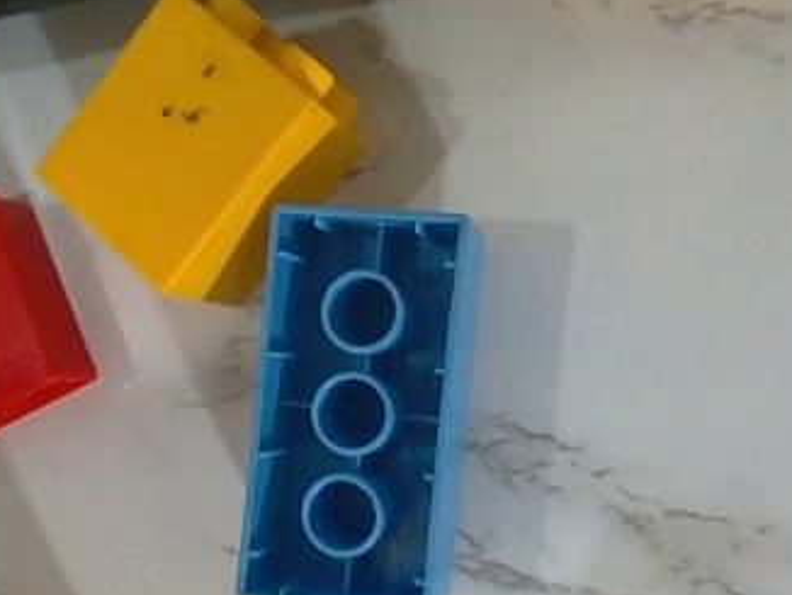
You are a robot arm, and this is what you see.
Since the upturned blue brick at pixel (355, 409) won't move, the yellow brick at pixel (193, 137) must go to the right in the image to meet it.
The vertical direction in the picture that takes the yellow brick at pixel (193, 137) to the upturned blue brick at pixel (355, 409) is down.
